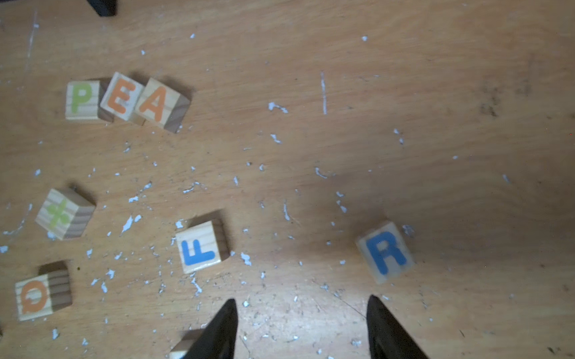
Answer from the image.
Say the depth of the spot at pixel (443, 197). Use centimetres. about 15.6 centimetres
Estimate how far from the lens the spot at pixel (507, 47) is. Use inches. about 6.3 inches
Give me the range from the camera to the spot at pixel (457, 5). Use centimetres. about 16.6 centimetres
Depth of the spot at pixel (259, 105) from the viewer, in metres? about 0.181 metres
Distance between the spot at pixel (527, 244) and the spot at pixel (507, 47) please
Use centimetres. about 13.0 centimetres
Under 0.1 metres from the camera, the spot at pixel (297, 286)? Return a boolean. false
